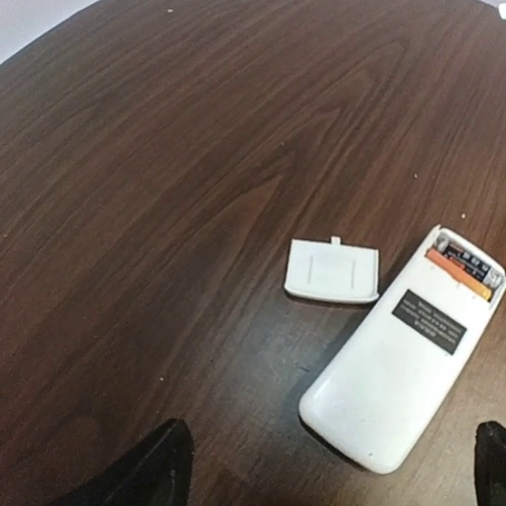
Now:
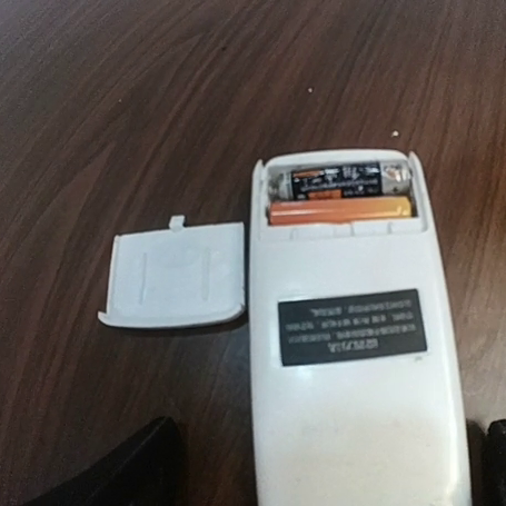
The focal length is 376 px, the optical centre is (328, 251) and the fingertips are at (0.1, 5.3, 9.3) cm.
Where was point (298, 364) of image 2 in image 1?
[398, 316]
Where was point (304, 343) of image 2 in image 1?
[406, 311]
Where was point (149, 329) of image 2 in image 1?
[313, 300]
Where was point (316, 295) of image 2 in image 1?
[425, 298]
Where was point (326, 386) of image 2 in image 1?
[401, 334]
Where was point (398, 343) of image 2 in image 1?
[443, 342]
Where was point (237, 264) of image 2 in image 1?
[373, 273]
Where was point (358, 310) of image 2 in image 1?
[437, 317]
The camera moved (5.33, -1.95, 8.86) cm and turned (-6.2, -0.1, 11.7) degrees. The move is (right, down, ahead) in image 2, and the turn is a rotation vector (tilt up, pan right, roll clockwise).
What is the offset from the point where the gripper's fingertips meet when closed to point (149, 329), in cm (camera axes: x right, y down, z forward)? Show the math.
In image 1: (313, 300)
Lens distortion: too large to triangulate
Depth ≈ 11.0 cm
Right of the camera ≈ -5.8 cm
Down from the camera ≈ 2.5 cm
From the fingertips = (right, down, depth) − fingertips = (-5.8, 2.5, 11.0) − (0.1, 5.3, 9.3) = (-5.9, -2.8, 1.7) cm
Between the fingers? no
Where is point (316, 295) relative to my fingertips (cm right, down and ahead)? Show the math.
In image 1: (425, 298)
Lens distortion: small
Corrected for the turn = (425, 298) rotated by (6.2, 0.1, -11.7) degrees = (429, 237)
Disparity in x = 429 − 316 = 113 px
Pixels from centre = 429 − 328 = 101 px
Depth = (focal length × move right − pixels from centre × move ahead) / disparity = (376 × 5.33 − 101 × 8.86) / 113 = (2004.08 − 894.86) / 113 = 1109.22 / 113 = 9.8 cm
Right of the camera = (x − centre x) × depth / focal length = (316 − 328) × 9.8 / 376 = -0.3 cm
Down from the camera = (y − centre y) × depth / focal length = (295 − 251) × 9.8 / 376 = 1.1 cm
From the fingertips = (right, down, depth) − fingertips = (-0.3, 1.1, 9.8) − (0.1, 5.3, 9.3) = (-0.4, -4.2, 0.5) cm
Between the fingers? no
